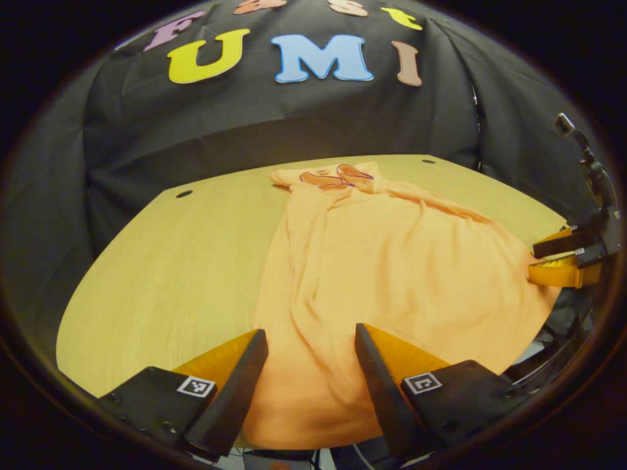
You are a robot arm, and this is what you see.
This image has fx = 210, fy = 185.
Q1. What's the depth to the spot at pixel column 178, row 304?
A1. That's 19.4 cm.

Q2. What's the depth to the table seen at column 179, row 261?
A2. That's 26.5 cm.

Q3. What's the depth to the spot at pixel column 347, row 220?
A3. That's 31.5 cm.

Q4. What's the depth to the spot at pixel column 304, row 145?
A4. That's 70.5 cm.

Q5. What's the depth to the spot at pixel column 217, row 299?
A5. That's 20.2 cm.

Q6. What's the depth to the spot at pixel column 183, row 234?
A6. That's 33.4 cm.

